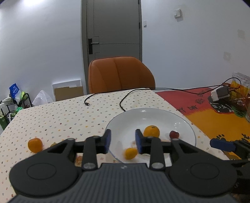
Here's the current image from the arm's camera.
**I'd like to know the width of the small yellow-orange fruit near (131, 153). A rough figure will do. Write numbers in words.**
three centimetres

